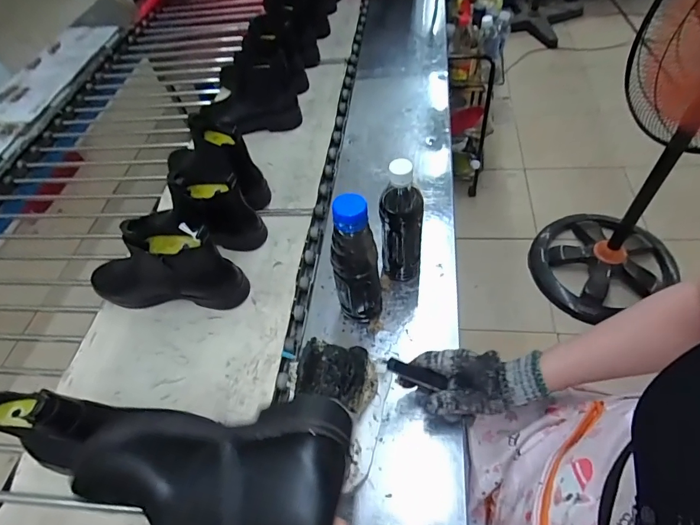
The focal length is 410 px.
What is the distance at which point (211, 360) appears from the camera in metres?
0.64

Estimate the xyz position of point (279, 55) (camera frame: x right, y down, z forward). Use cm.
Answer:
(-15.1, -44.7, 87.9)

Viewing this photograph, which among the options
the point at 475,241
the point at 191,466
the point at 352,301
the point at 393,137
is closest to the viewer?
the point at 191,466

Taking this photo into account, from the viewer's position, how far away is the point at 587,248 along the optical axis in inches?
54.17

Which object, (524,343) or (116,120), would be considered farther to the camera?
(524,343)

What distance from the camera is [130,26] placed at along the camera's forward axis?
142.9 cm

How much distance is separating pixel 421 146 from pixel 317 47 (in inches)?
21.00

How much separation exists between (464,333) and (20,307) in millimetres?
1141

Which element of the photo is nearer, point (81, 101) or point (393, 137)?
point (393, 137)

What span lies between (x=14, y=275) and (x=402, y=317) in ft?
2.53

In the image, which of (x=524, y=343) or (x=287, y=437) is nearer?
(x=287, y=437)

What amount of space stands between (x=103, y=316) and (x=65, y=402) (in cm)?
28.2

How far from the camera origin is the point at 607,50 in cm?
208.0

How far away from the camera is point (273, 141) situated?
0.94 metres

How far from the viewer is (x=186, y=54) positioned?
4.355ft

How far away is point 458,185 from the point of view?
5.515 feet

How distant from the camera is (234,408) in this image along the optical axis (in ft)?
1.93

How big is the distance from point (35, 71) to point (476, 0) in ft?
4.60

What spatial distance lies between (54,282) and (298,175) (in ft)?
1.68

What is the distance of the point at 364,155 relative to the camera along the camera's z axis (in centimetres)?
83.4

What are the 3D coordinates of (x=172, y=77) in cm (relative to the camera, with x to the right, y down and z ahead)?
(-54.3, -57.0, 125.4)

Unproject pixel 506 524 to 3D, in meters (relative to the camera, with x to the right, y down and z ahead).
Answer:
(0.161, 0.268, 0.415)

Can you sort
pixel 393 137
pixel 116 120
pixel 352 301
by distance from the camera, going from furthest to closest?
pixel 116 120
pixel 393 137
pixel 352 301
